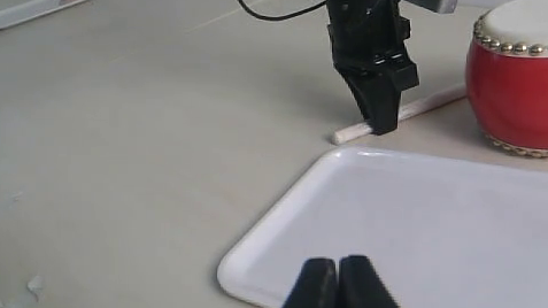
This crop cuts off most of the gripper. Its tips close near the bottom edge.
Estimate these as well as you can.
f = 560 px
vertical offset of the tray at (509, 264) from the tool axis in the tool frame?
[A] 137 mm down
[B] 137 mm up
A
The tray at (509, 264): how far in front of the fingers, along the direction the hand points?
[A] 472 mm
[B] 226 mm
B
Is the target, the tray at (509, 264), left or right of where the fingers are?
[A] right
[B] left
A
